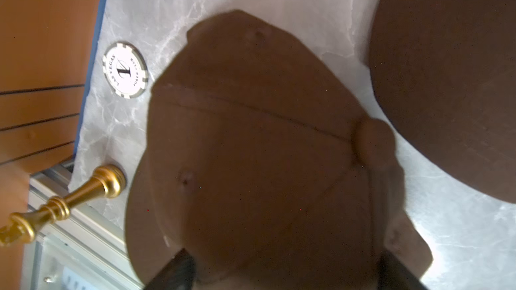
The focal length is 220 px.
If the image is cropped to the columns between its right edge and the poker chip located at 125,72's center, is the brown cap located at 490,43's center inside the crop? yes
In this photo, which edge of the poker chip located at 125,72 faces toward the brown cap located at 490,43: left or right? right
In a camera frame with z pointing forward, is the z-offset from the poker chip located at 125,72 to the brown cap located at 490,43 negative or positive? negative
